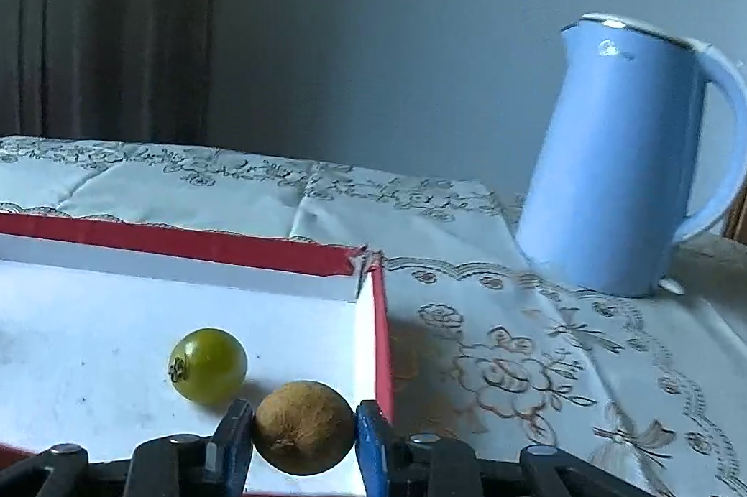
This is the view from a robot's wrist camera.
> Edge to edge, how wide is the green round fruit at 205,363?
The span of the green round fruit at 205,363 from edge to edge is 3.3 cm.
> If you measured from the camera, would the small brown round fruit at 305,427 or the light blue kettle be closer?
The nearer to the camera, of the small brown round fruit at 305,427 and the light blue kettle, is the small brown round fruit.
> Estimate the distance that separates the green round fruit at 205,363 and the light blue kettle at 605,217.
Measured point to point, the green round fruit at 205,363 and the light blue kettle at 605,217 are 34.1 cm apart.
